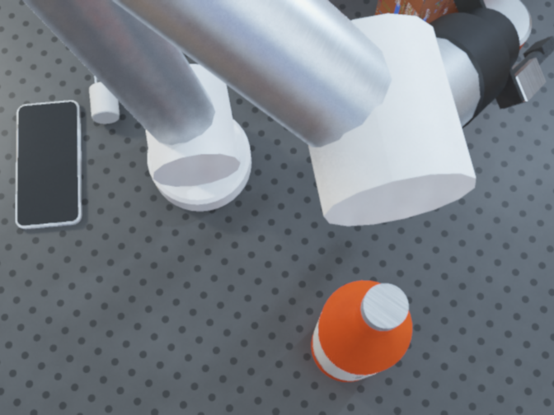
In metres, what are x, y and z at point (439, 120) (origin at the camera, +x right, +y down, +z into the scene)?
(0.087, -0.047, 0.373)

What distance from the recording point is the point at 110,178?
2.650ft

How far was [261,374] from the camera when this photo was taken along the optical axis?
2.440 ft

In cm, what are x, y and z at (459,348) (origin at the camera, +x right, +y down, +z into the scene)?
(19.7, 15.3, 75.0)

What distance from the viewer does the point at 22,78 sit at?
84.5cm

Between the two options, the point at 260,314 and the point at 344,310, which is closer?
the point at 344,310

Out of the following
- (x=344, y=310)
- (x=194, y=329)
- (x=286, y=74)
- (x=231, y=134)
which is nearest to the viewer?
(x=286, y=74)

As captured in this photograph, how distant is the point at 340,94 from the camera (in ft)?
1.177

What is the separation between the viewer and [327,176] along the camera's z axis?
38.3cm

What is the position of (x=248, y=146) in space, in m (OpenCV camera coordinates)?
(-0.032, -0.068, 0.783)

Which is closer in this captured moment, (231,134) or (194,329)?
(231,134)

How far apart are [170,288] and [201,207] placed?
0.097 metres

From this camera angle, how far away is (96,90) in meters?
0.802

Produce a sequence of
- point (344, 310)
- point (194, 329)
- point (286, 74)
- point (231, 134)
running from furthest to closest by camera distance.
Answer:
1. point (194, 329)
2. point (231, 134)
3. point (344, 310)
4. point (286, 74)

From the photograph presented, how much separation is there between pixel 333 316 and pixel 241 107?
0.357 m

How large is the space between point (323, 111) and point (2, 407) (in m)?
0.554

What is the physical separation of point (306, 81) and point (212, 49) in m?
0.050

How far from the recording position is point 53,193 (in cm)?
79.4

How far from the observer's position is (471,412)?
0.731 meters

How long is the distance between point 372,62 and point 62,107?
1.815ft

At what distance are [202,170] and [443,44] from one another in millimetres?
321

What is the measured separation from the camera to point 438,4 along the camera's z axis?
738mm
